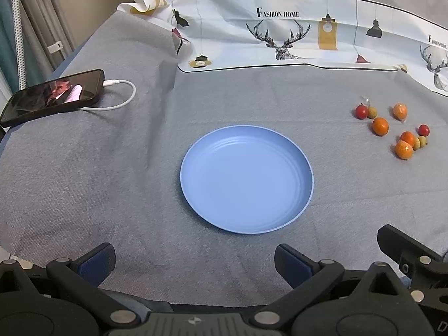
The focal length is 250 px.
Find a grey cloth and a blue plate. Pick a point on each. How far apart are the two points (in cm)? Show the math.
Grey cloth: pixel (76, 181), depth ≈ 24.2 cm
Blue plate: pixel (246, 179), depth ≈ 36.9 cm
Offset in the image plane ≈ 20.6 cm
Depth offset = 36.9 - 24.2 = 12.7 cm
Total distance = sqrt(offset in the image plane^2 + depth offset^2) = sqrt(20.6^2 + 12.7^2) = 24.2 cm
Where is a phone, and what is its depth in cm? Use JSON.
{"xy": [76, 91], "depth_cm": 27.9}
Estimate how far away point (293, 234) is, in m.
0.32
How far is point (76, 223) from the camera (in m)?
0.23
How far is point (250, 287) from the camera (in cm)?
28.8
